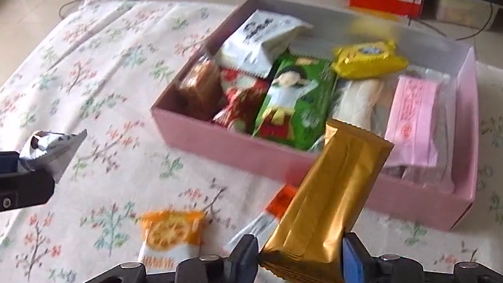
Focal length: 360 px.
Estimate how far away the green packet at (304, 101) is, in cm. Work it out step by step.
Physical span ~ 4.9 cm
Edge pixels: (268, 90), (329, 109)
Span in the image = sqrt((329 - 268)**2 + (109 - 90)**2) = 64 px
Depth = focal length * physical span / span in the image = 360 * 4.9 / 64 = 27.6 cm
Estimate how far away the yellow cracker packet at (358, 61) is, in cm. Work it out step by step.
Physical span ~ 6.0 cm
Edge pixels: (331, 65), (400, 56)
Span in the image = sqrt((400 - 331)**2 + (65 - 56)**2) = 70 px
Depth = focal length * physical span / span in the image = 360 * 6.0 / 70 = 30.9 cm
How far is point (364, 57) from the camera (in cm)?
29.8
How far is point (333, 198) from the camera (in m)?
0.14
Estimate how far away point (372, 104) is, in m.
0.28
